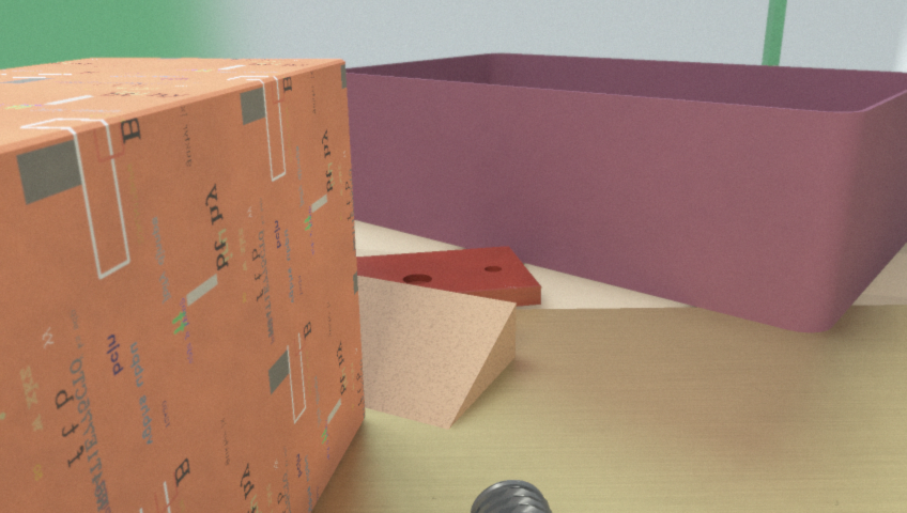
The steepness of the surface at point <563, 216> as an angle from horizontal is 90°.
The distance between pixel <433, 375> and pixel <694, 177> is 15.6 centimetres.
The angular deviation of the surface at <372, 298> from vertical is 69°.
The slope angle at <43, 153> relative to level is 90°.
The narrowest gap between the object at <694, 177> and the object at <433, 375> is 9.8 centimetres.
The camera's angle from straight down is 71°.
